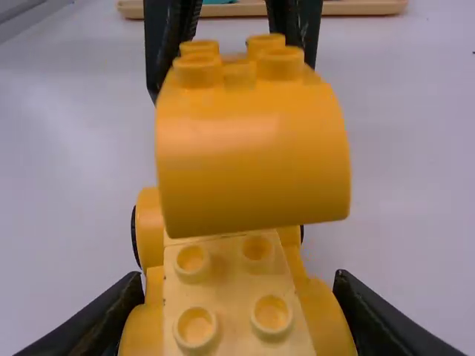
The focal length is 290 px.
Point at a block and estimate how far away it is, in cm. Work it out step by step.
Position in the image: (231, 303)
Endpoints: (163, 292), (295, 292)
Span in pixels = 295 - 163 = 132 px
Physical span ~ 3.0 cm
Distance = focal length * physical span / span in pixels = 290 * 3.0 / 132 = 6.6 cm
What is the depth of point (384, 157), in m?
0.17
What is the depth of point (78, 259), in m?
0.12
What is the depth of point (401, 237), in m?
0.13
